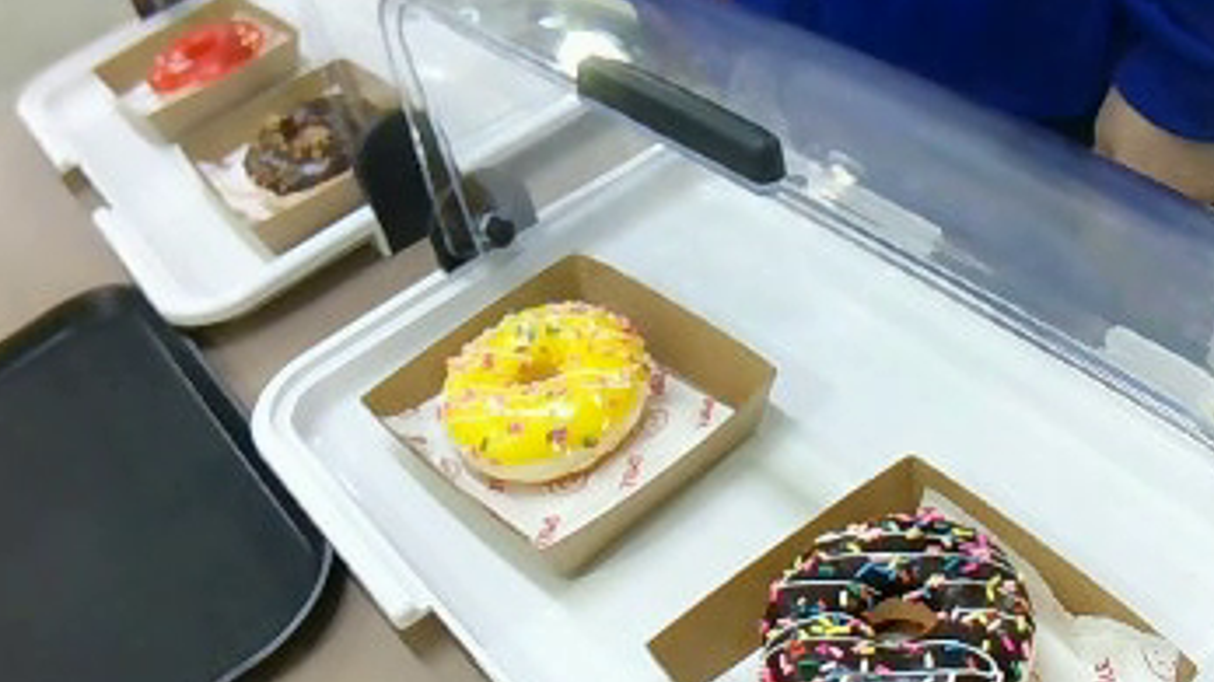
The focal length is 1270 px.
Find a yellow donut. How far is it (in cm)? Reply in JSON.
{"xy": [547, 393], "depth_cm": 54.1}
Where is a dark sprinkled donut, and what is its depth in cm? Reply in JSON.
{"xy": [897, 631], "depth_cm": 42.2}
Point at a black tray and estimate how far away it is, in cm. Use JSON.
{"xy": [57, 554], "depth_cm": 58.7}
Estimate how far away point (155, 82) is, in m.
0.855
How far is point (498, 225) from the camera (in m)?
0.610
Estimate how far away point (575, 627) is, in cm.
49.0
